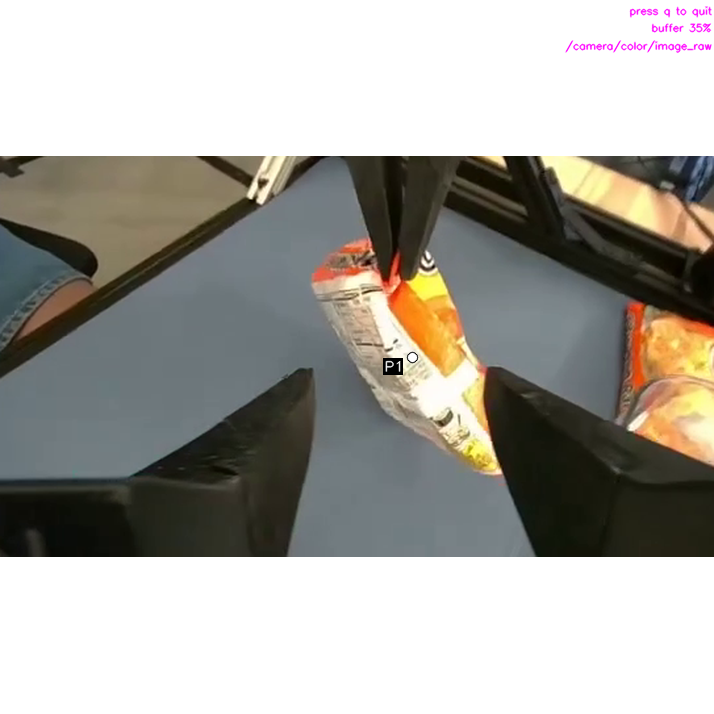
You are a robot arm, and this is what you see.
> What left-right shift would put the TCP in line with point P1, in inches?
0.2 inches right.
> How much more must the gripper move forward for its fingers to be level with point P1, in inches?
1.9 inches.
